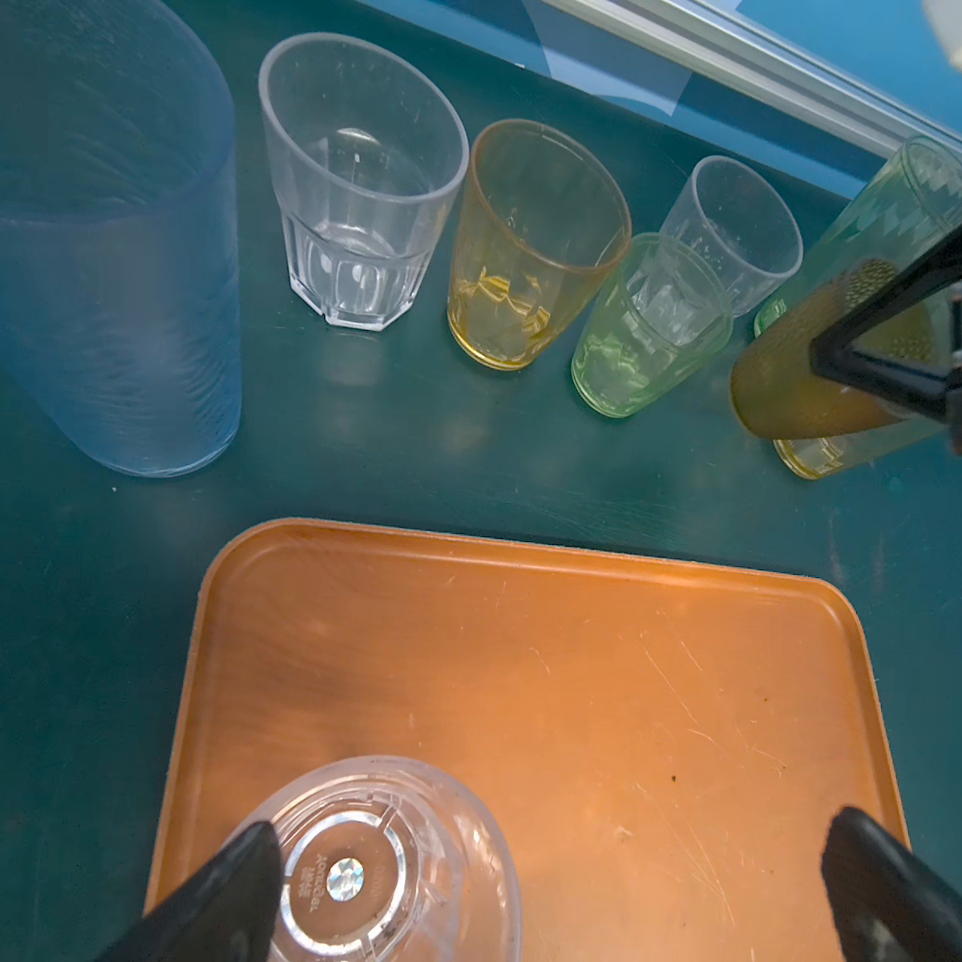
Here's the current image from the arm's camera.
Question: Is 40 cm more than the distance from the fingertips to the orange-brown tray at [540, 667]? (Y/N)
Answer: Y

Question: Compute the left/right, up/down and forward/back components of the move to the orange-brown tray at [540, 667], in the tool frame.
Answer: left 0.3 cm / down 9.0 cm / forward 14.9 cm

